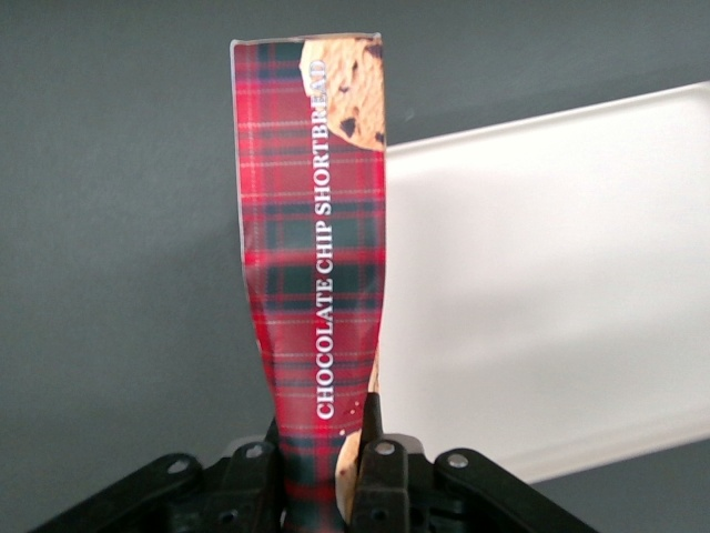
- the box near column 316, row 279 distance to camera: 4.2 inches
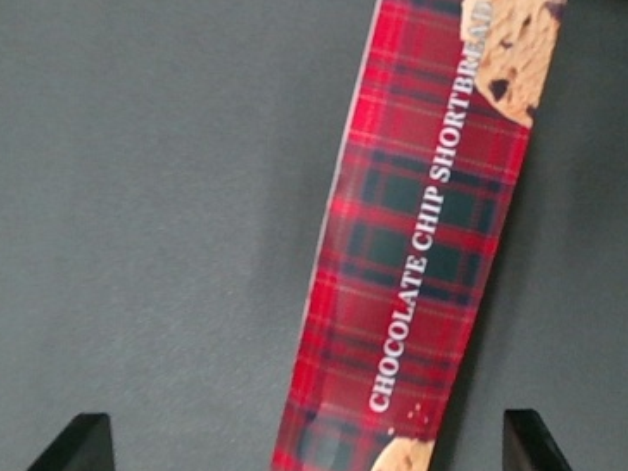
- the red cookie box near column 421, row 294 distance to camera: 5.9 inches
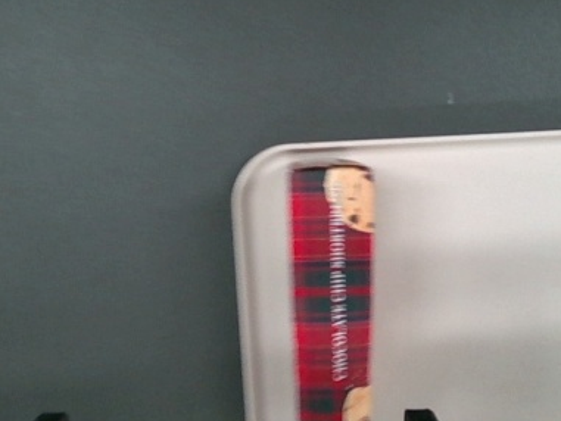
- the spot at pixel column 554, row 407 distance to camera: 13.5 inches
